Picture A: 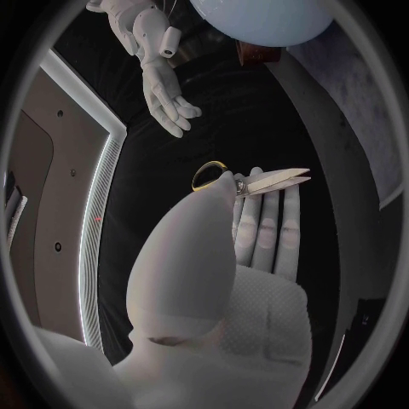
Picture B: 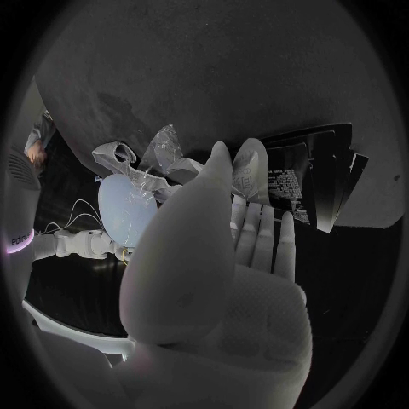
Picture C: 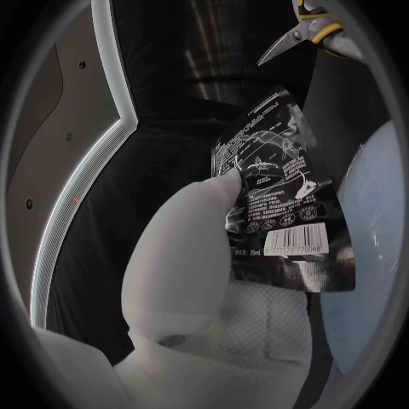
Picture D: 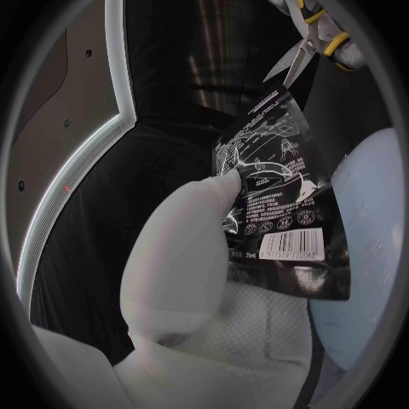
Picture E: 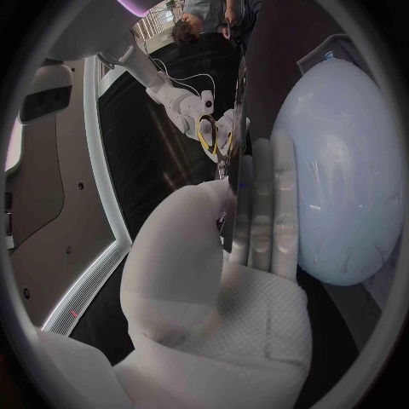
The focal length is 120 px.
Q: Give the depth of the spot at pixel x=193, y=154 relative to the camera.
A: 43.6 inches
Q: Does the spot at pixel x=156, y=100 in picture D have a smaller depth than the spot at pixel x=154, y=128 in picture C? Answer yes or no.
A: Yes
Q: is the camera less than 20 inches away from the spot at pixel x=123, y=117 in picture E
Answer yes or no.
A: No
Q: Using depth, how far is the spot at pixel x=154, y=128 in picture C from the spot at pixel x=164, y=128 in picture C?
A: 6.2 inches
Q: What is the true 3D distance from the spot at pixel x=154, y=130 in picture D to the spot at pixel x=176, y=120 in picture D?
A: 11.2 inches
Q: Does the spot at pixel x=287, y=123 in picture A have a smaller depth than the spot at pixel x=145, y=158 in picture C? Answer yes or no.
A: Yes
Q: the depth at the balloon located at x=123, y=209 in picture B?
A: 10.6 inches
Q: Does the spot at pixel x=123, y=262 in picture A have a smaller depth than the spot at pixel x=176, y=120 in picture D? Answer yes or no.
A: Yes
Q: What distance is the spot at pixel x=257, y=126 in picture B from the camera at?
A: 3.3 inches
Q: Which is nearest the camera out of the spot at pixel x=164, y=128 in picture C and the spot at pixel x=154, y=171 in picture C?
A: The spot at pixel x=154, y=171 in picture C
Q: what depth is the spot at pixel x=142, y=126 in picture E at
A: 39.6 inches
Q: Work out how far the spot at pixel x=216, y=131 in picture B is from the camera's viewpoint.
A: 4.1 inches
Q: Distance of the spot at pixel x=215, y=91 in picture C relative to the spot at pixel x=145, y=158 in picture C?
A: 30.5 inches
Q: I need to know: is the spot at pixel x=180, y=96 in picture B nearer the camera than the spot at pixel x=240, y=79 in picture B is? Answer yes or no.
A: No
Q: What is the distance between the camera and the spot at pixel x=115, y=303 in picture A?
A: 26.1 inches
